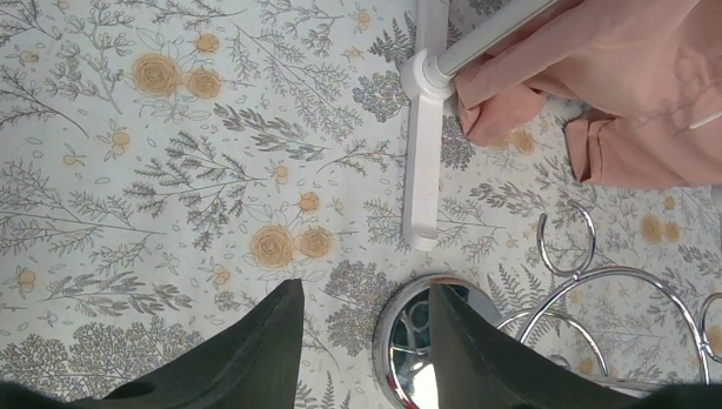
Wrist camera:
**Question:** Roughly how far is the point at column 372, row 162 from the point at column 467, row 71 in the actual scene in m? Format: JSON
**Answer:** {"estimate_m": 0.131}

**Question:** Roughly how far is the point at column 314, row 212 from the point at column 542, row 375 in the actual scene in m? Format: JSON
**Answer:** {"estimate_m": 0.414}

**Question:** Roughly how far is the point at column 161, row 267 from the point at column 575, row 387 in the actual scene in m? Format: JSON
**Answer:** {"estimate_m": 0.408}

